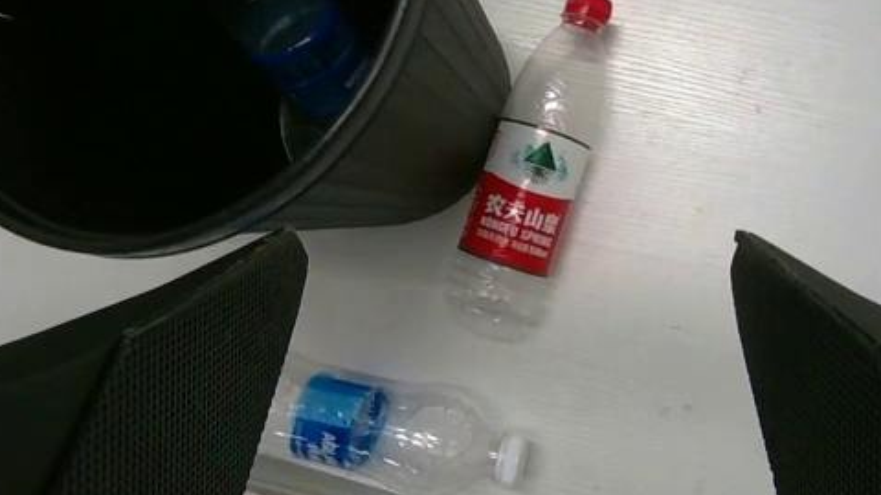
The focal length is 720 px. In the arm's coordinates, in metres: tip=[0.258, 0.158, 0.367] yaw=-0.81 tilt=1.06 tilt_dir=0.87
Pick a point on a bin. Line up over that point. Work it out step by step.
Bin: at (118, 129)
Spot straight below the gripper: (632, 276)
Offset right in the picture ≈ -0.259 m
Offset up in the picture ≈ 0.072 m
Picture right, in the arm's axes = (cos(yaw), sin(yaw)) = (cos(-0.81), sin(-0.81)) = (0.689, -0.724)
Picture up, in the arm's axes = (-sin(yaw), cos(yaw)) = (0.724, 0.689)
Move = offset right * picture right + offset up * picture up = -0.259 * (0.689, -0.724) + 0.072 * (0.724, 0.689) = (-0.126, 0.237) m
Target = tip + move = (0.258, 0.158) + (-0.126, 0.237) = (0.132, 0.395) m
Distance to move = sqrt((-0.126)^2 + 0.237^2) = 0.268 m
Already lined up (within 0.02 m)? 0.268 >= 0.02, so no
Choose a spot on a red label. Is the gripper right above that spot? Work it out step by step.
Red label: at (514, 226)
Spot straight below the gripper: (632, 276)
Offset right in the picture ≈ -0.067 m
Offset up in the picture ≈ 0.029 m
Picture right, in the arm's axes = (cos(yaw), sin(yaw)) = (cos(-0.81), sin(-0.81)) = (0.689, -0.724)
Picture up, in the arm's axes = (-sin(yaw), cos(yaw)) = (0.724, 0.689)
Move = offset right * picture right + offset up * picture up = -0.067 * (0.689, -0.724) + 0.029 * (0.724, 0.689) = (-0.025, 0.068) m
Target = tip + move = (0.258, 0.158) + (-0.025, 0.068) = (0.233, 0.226) m
Distance to move = sqrt((-0.025)^2 + 0.068^2) = 0.072 m
Lined up (within 0.02 m)? 0.072 >= 0.02, so no
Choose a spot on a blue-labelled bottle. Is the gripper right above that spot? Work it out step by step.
Blue-labelled bottle: at (421, 440)
Spot straight below the gripper: (632, 276)
Offset right in the picture ≈ -0.144 m
Offset up in the picture ≈ -0.114 m
Picture right, in the arm's axes = (cos(yaw), sin(yaw)) = (cos(-0.81), sin(-0.81)) = (0.689, -0.724)
Picture up, in the arm's axes = (-sin(yaw), cos(yaw)) = (0.724, 0.689)
Move = offset right * picture right + offset up * picture up = -0.144 * (0.689, -0.724) + (-0.114) * (0.724, 0.689) = (-0.182, 0.026) m
Target = tip + move = (0.258, 0.158) + (-0.182, 0.026) = (0.076, 0.184) m
Distance to move = sqrt((-0.182)^2 + 0.026^2) = 0.184 m
Lined up (within 0.02 m)? 0.184 >= 0.02, so no
